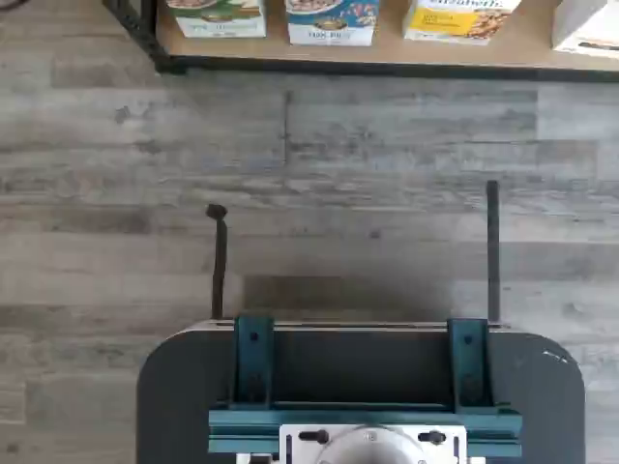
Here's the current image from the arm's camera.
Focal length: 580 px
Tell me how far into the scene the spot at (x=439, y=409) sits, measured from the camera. 0.594 m
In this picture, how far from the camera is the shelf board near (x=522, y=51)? 0.913 m
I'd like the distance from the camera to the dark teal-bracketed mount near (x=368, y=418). 0.573 m
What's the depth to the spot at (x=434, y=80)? 0.981 m
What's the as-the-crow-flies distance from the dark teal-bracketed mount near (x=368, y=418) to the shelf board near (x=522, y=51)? 0.638 m
